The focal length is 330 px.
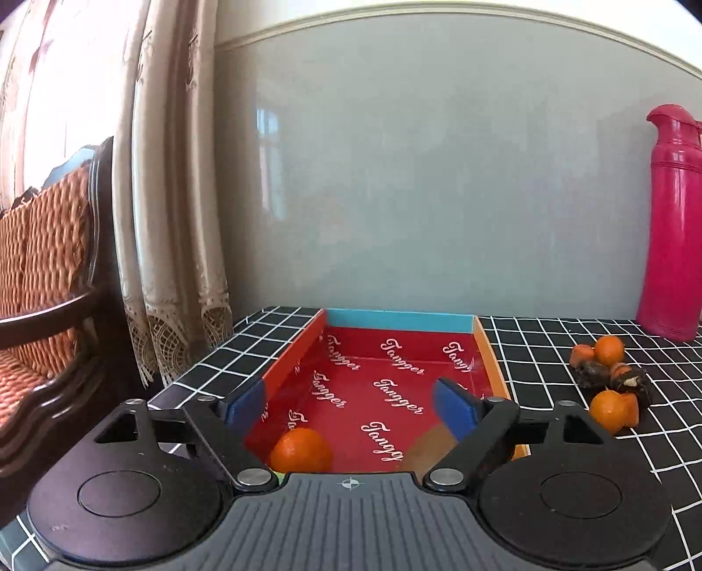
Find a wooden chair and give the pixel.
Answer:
(44,286)

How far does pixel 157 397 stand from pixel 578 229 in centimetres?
64.8

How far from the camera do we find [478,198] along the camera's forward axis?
48.1cm

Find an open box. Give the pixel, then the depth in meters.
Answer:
(399,319), 0.355 meters

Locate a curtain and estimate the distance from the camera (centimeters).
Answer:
[176,220], 51.2 centimeters

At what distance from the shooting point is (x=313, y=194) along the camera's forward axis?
1.805ft

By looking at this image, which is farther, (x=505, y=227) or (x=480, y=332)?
(x=505, y=227)

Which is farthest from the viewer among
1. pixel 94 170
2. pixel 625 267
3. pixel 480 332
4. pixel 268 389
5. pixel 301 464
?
pixel 94 170

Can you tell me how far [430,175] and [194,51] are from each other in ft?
1.62

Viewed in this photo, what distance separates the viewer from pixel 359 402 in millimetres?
290

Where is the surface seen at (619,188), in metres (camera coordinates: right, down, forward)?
(0.468, -0.198, 0.398)

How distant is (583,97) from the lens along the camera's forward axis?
1.213 ft

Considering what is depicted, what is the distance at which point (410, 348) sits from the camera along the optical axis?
1.178 feet

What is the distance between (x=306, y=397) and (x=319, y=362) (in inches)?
2.15

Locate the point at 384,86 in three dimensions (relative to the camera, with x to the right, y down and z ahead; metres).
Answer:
(0.056, -0.362, 0.463)

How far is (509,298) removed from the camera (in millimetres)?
510

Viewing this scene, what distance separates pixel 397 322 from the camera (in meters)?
0.36

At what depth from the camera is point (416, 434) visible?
0.801ft

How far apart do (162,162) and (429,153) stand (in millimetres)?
450

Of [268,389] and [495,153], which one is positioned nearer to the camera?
[268,389]
